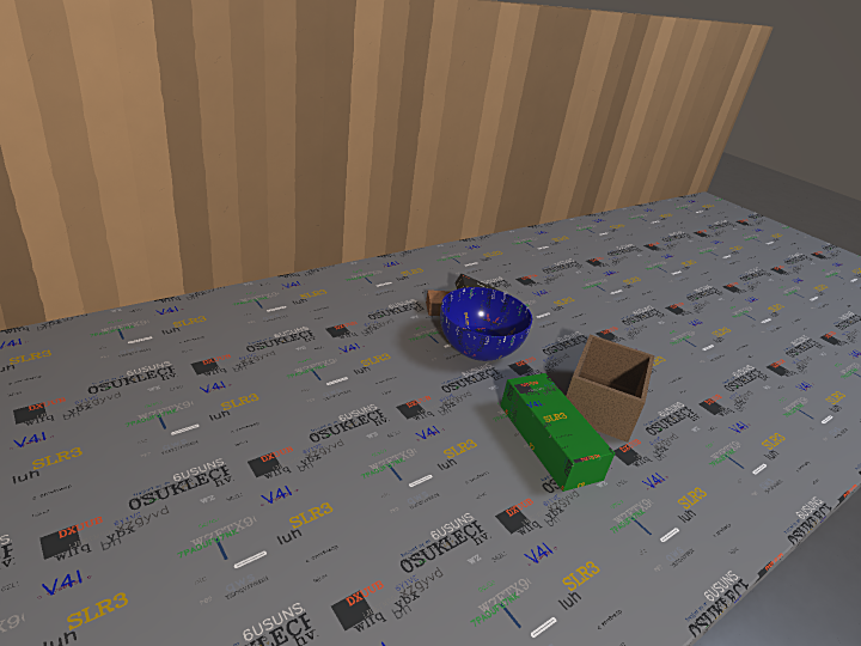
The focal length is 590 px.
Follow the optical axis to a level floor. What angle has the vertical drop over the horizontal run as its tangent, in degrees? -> 33 degrees
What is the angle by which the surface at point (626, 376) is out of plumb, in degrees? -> 0 degrees
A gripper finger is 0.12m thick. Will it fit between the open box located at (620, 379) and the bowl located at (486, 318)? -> no
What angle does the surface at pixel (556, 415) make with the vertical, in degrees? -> 90 degrees
